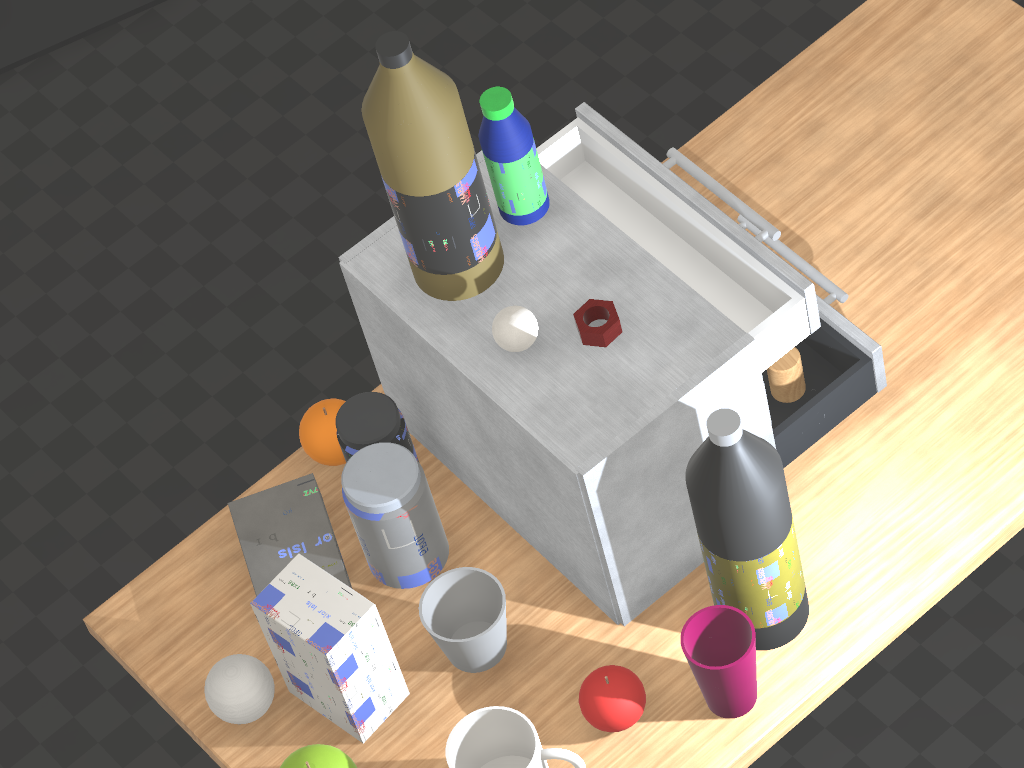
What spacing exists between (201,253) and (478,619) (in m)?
1.563

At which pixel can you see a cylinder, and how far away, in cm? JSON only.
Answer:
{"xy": [787, 377], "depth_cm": 316.2}

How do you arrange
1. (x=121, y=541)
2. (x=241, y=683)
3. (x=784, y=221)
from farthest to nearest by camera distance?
(x=121, y=541) > (x=784, y=221) > (x=241, y=683)

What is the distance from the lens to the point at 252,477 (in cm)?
432.1

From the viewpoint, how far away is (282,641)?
300.5 cm

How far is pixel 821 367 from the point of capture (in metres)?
3.216

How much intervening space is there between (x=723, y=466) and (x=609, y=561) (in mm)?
207

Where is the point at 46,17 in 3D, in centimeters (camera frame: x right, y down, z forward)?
(-70.4, -55.4, 488.9)

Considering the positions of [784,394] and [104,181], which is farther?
[104,181]

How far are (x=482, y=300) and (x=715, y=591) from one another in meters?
0.348

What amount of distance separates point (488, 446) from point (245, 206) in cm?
161.2

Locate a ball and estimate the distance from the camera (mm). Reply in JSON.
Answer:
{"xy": [515, 328], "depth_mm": 2955}

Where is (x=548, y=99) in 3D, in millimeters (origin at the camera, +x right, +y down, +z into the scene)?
(52, -407, 4629)

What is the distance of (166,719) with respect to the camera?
411.7 cm

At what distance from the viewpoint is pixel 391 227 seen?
3.102 metres

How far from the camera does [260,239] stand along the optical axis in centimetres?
456.7

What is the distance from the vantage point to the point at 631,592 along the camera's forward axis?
10.055 ft

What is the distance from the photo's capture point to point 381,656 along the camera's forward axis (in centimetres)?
301.5

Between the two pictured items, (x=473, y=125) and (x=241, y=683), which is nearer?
(x=241, y=683)
